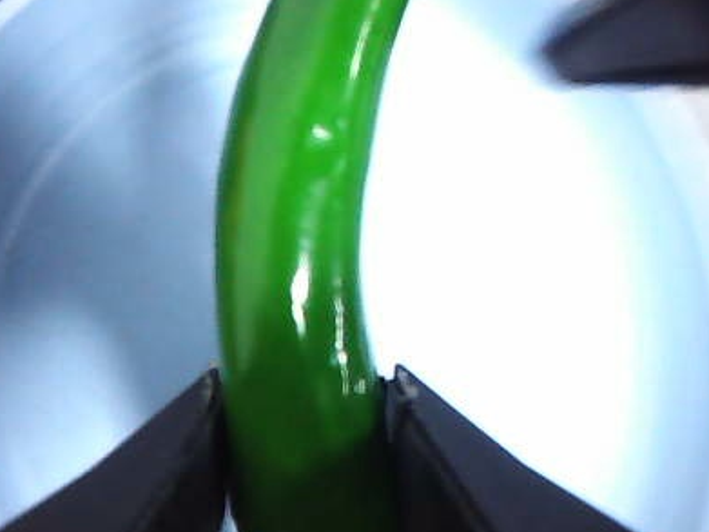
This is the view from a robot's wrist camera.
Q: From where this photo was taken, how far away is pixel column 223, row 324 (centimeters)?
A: about 11.3 centimeters
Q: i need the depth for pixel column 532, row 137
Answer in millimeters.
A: about 289 millimeters
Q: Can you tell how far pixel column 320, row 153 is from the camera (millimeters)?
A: about 111 millimeters
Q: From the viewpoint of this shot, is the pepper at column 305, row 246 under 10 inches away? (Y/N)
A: Y
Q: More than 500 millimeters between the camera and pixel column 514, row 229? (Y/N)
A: N
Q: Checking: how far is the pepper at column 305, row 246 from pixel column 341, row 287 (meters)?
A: about 0.008 meters
